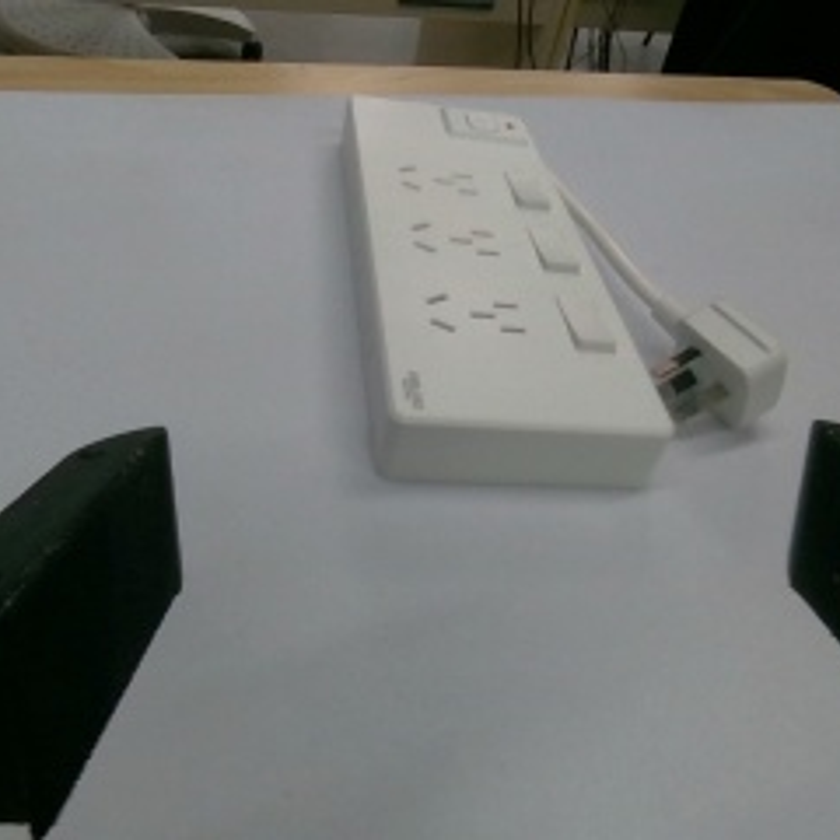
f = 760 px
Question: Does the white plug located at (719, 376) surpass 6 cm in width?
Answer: no

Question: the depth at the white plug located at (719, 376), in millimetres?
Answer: about 251 mm

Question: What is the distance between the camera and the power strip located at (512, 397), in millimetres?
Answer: about 220 mm

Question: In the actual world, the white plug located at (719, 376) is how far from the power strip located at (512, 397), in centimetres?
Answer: about 8.0 cm

